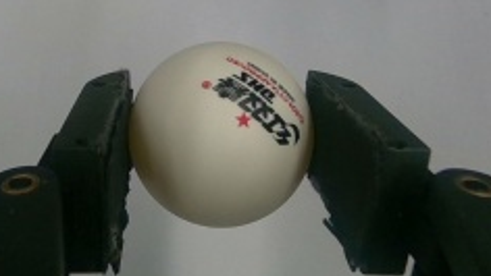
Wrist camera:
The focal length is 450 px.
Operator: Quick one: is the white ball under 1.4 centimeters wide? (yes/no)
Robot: no
